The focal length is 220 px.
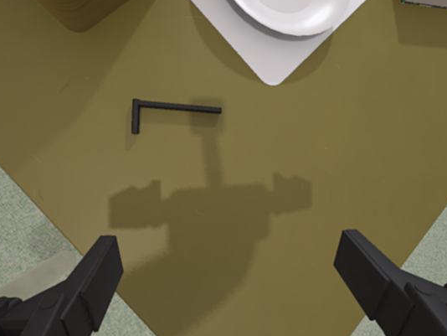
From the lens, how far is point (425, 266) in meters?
1.468

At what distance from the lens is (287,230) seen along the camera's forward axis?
0.235 meters

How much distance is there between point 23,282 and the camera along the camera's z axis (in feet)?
2.058

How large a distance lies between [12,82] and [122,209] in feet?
0.458

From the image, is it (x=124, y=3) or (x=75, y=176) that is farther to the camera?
(x=124, y=3)

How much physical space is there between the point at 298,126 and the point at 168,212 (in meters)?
0.167

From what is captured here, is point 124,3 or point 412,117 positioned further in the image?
point 412,117

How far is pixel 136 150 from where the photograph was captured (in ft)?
0.667

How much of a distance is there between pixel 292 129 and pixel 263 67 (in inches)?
2.95

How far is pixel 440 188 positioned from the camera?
0.978 ft

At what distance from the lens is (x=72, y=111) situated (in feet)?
0.630

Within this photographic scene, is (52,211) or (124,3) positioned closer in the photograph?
(52,211)

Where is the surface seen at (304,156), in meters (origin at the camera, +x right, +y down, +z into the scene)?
(0.090, -0.013, 0.249)

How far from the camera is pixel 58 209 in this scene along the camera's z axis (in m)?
0.183

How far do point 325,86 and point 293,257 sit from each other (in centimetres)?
19.7

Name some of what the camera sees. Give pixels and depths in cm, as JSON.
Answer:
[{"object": "hex key", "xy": [165, 106], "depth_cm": 20.8}]

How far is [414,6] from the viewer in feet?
1.040

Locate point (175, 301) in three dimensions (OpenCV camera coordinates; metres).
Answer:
(-0.044, 0.120, 0.200)
